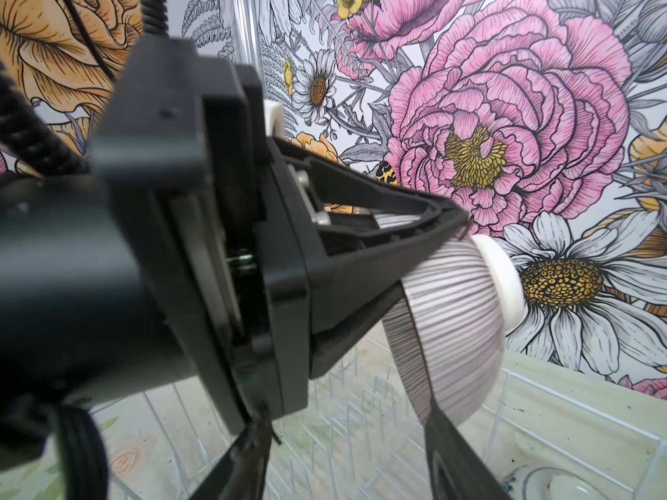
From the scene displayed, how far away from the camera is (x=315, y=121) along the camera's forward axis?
623 millimetres

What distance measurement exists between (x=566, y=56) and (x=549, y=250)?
0.799ft

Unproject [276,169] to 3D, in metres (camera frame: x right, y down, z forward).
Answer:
(-0.016, -0.021, 0.083)

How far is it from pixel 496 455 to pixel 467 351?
32.8 centimetres

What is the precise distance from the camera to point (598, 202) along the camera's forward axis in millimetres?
368

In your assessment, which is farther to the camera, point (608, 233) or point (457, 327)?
point (608, 233)

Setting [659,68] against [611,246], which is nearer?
[659,68]

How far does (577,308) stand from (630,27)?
33.9cm

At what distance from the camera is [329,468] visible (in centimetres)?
31.4

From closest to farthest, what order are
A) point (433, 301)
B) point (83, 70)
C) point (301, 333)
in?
1. point (301, 333)
2. point (433, 301)
3. point (83, 70)

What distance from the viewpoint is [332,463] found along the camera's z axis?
323mm

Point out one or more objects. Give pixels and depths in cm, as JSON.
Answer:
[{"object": "bowl", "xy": [454, 311], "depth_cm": 9.6}]

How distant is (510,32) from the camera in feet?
1.26

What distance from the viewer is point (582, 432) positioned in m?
0.33

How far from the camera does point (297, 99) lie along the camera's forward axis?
25.06 inches

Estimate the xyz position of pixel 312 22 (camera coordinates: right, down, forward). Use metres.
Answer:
(-0.038, -0.406, 0.563)

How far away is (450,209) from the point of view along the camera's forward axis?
0.11m

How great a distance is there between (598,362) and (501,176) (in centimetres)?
31.7
